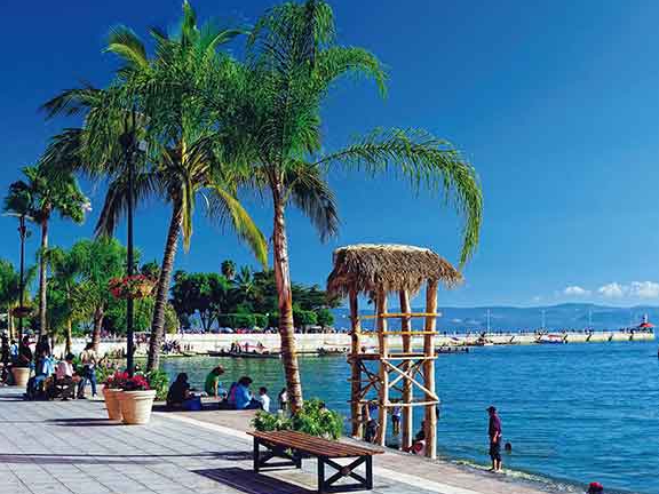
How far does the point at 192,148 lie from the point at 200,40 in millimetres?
2841

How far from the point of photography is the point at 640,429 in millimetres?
34268

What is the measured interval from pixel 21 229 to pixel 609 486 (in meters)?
26.4

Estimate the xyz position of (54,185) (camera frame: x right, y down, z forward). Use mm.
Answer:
(-8072, -1798, 22556)

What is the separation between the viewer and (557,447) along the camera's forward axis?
2845 centimetres

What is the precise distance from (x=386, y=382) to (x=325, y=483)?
35.5 feet

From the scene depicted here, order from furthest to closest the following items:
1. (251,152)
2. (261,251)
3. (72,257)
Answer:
(72,257) > (261,251) > (251,152)

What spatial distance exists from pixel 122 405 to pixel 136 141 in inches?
267

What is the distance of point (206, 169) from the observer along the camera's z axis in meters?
21.2

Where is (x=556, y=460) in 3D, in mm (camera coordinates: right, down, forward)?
(7426, 6982, 25509)

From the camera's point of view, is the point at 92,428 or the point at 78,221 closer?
the point at 92,428

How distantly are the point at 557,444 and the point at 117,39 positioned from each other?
21.2 metres

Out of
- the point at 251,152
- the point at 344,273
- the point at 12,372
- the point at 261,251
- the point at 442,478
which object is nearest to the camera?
the point at 442,478

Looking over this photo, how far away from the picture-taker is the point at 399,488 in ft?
30.9

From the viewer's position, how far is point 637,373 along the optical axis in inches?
3133

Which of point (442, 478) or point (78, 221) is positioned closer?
point (442, 478)

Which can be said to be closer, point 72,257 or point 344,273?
point 344,273

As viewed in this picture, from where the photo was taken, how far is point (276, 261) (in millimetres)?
12752

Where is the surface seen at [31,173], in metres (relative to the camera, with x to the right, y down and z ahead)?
(-13.40, -3.32, 34.56)

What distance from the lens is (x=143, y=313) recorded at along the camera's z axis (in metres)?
70.8

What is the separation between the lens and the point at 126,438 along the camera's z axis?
1374 cm

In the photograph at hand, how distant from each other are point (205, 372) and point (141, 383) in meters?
57.0

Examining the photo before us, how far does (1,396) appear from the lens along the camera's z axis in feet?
74.8
